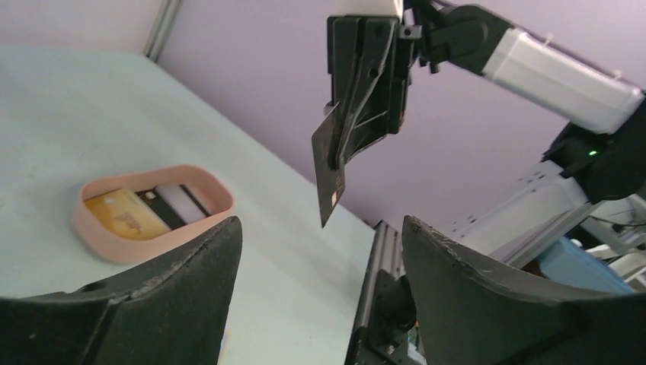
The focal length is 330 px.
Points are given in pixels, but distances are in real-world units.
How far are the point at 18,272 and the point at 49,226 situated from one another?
0.059m

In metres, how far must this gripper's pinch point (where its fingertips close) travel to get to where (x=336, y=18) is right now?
0.198

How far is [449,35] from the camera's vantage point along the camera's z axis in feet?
1.068

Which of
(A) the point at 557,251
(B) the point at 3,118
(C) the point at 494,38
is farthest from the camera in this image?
(A) the point at 557,251

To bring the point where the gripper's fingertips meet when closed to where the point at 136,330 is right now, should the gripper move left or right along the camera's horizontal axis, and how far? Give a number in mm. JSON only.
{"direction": "left", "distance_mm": 37}

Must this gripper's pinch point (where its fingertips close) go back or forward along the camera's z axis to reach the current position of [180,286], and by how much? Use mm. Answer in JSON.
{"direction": "back", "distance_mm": 64}

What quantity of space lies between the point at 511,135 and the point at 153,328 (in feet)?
2.572

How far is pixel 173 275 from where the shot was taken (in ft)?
0.271

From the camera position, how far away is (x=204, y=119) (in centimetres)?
71.0

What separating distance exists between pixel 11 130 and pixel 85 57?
29.8 centimetres

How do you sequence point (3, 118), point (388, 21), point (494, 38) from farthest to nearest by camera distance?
point (3, 118)
point (494, 38)
point (388, 21)

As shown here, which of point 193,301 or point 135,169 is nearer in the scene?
point 193,301

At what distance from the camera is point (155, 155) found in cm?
52.1

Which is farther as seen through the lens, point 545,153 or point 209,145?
point 209,145

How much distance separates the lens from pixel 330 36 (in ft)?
0.919

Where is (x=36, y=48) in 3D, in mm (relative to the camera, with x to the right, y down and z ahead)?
(-495, -233, 558)

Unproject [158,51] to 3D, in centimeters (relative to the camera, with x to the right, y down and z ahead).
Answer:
(-42.3, -33.7, 82.4)

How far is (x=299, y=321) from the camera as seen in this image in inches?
17.05

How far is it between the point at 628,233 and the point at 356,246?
0.711 m

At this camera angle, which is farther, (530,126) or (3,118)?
(530,126)

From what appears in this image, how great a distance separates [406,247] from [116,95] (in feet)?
2.085

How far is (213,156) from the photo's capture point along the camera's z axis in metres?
0.619

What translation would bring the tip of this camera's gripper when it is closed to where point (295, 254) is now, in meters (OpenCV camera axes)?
(-0.046, 0.099, 0.389)

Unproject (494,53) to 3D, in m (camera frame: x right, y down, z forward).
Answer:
(0.175, -0.135, 0.336)

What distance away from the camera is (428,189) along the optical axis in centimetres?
78.8

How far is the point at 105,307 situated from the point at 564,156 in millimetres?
493

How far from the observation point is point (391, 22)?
0.253m
